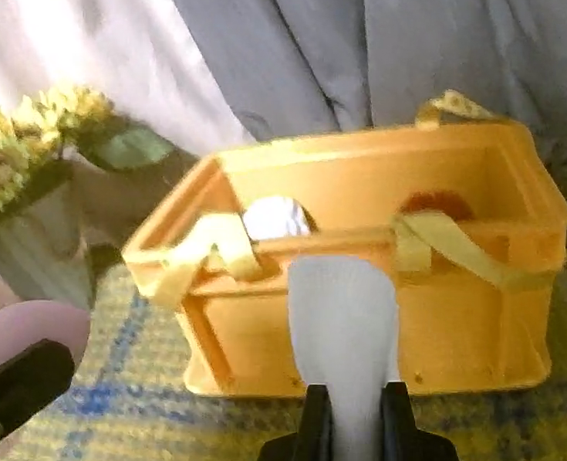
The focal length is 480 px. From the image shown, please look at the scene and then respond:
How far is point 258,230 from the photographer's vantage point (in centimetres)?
43.6

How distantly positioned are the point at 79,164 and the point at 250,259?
0.415 m

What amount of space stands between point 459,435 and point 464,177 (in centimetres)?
23.1

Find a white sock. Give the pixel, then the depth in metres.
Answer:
(343, 327), 0.122 metres

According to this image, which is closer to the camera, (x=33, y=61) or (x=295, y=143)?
(x=295, y=143)

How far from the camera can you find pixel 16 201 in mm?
432

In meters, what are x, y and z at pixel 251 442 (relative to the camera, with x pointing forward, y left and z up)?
(0.328, 0.027, -0.155)

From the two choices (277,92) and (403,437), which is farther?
(277,92)

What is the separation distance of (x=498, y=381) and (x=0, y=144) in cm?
48.2

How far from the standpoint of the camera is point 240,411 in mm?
357

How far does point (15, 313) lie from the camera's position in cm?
14.8

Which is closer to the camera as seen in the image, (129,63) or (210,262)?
(210,262)

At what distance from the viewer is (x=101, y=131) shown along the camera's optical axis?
0.535 meters

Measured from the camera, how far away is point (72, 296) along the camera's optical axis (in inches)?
20.65

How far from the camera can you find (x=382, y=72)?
43.8cm

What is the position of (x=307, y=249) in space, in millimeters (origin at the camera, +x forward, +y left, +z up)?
(276, -14, -11)

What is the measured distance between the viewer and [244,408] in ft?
1.172

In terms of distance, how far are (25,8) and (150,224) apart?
39.2 centimetres
